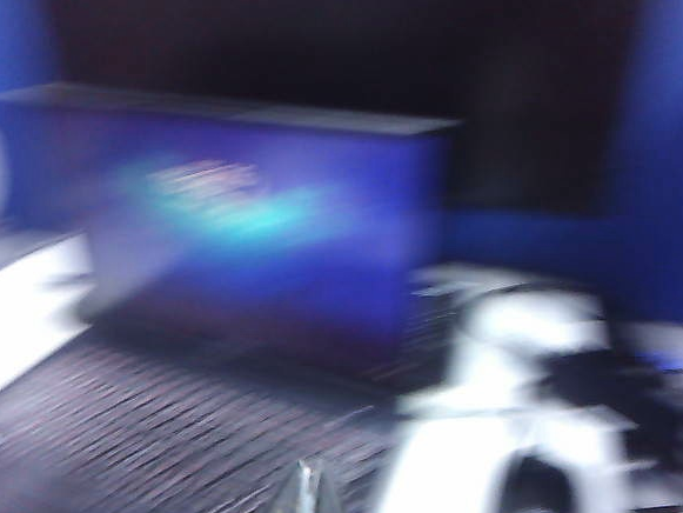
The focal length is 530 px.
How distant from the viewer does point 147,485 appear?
0.386 m

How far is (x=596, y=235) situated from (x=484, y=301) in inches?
6.51

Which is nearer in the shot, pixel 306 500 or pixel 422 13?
pixel 306 500

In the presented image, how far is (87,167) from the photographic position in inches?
17.04

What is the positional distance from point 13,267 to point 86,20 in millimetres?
355

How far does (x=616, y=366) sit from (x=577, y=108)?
0.248 m

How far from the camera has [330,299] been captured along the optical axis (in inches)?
15.82

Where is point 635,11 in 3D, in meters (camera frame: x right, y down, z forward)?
(0.225, -0.188, 0.405)

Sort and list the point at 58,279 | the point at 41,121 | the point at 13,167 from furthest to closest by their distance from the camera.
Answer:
the point at 13,167 > the point at 58,279 > the point at 41,121

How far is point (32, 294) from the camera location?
2.160 feet

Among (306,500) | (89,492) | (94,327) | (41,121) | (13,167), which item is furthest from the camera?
(13,167)

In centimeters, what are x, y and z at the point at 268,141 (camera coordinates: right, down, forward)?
(-4.9, -7.7, 36.3)

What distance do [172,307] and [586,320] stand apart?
0.438 meters

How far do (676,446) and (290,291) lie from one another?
0.325m

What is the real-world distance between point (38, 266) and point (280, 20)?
47.6 centimetres

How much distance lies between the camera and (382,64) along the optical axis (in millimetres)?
477

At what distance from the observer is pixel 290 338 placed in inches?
17.04

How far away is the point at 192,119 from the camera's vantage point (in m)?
0.379

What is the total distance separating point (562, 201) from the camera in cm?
48.6

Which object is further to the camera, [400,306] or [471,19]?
[471,19]

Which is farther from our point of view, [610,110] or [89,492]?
[610,110]

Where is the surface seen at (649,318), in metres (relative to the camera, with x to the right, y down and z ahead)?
(0.389, 0.078, 0.665)

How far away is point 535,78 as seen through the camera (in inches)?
17.57
